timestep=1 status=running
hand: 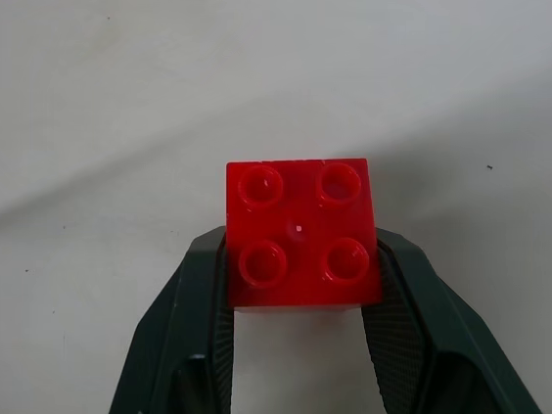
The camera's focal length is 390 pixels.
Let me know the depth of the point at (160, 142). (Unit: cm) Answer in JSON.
{"result_cm": 11.9}

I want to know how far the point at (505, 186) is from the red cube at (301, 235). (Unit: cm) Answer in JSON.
{"result_cm": 6.9}

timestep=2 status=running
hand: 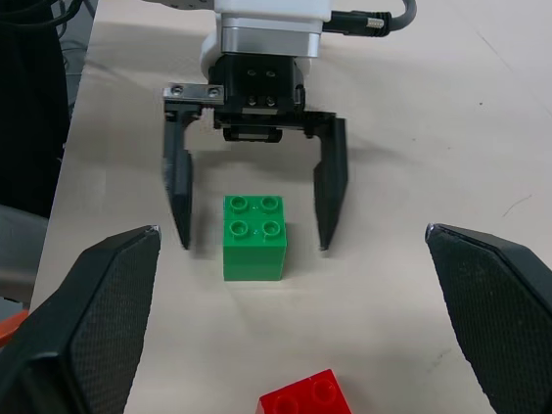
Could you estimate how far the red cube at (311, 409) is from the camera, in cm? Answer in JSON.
{"result_cm": 14.3}

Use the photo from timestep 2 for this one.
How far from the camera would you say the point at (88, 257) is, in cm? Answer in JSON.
{"result_cm": 7.2}

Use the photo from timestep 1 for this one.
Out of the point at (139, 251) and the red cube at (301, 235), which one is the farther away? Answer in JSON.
{"result": "point at (139, 251)"}

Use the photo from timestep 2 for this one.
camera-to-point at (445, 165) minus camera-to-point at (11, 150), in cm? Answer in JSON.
{"result_cm": -32.6}

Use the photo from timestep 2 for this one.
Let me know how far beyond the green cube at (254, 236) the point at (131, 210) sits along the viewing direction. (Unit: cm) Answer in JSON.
{"result_cm": 4.0}

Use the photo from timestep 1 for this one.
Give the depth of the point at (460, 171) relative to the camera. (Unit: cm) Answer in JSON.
{"result_cm": 11.3}

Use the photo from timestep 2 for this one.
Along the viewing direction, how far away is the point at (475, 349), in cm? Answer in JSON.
{"result_cm": 8.3}

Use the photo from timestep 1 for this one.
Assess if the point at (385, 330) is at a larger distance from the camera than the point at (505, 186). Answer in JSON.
{"result": false}

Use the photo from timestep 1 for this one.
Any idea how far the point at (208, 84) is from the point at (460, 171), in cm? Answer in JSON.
{"result_cm": 8.2}

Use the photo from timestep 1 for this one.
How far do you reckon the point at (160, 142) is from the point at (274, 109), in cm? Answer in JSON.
{"result_cm": 3.8}

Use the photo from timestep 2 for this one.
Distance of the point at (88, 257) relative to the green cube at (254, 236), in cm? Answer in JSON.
{"result_cm": 11.7}

